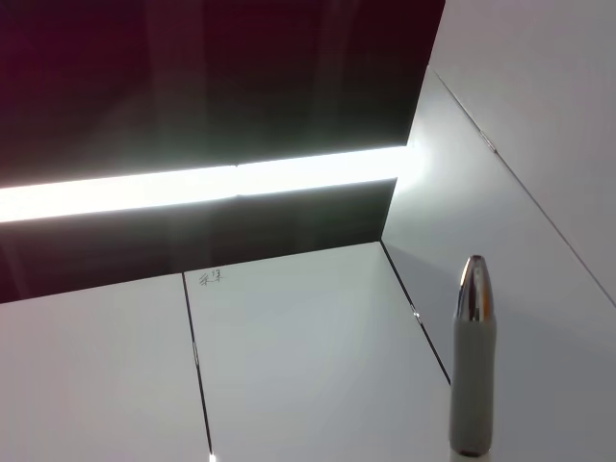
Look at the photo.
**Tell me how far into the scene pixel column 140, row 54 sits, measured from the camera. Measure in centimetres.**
approximately 256.8 cm

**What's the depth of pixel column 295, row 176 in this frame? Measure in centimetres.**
approximately 325.3 cm

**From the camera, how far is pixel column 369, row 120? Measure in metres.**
approximately 3.127 m

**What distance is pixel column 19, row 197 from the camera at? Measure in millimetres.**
approximately 2943 mm

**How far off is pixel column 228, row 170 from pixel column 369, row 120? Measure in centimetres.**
approximately 79.8 cm

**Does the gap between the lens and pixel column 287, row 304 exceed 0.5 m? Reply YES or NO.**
YES

